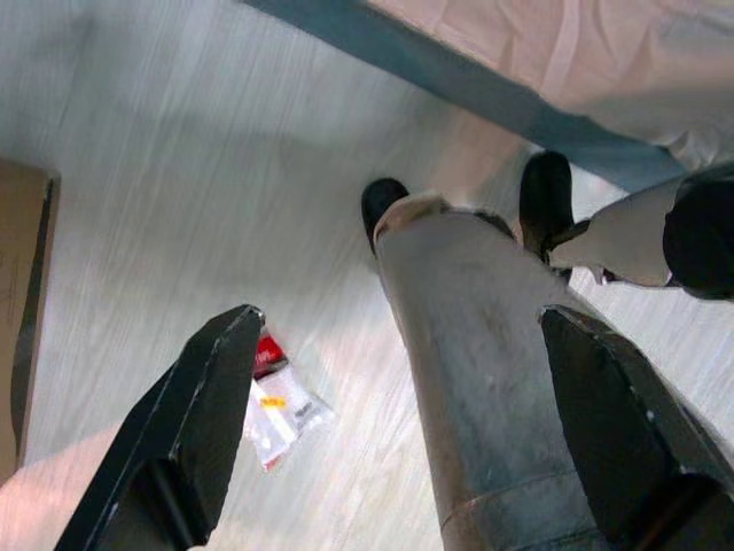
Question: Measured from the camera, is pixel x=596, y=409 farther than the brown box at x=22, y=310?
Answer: no

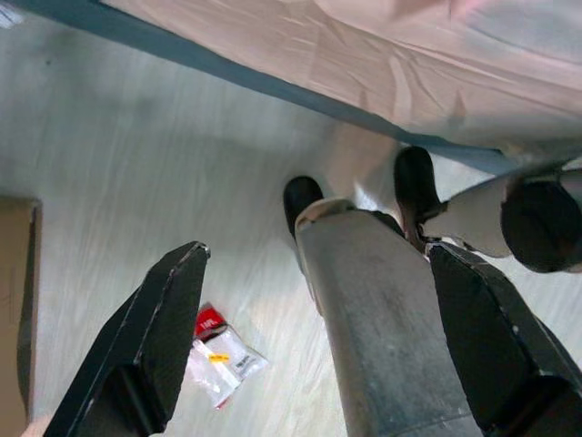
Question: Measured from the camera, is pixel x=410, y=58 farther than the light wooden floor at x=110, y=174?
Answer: no

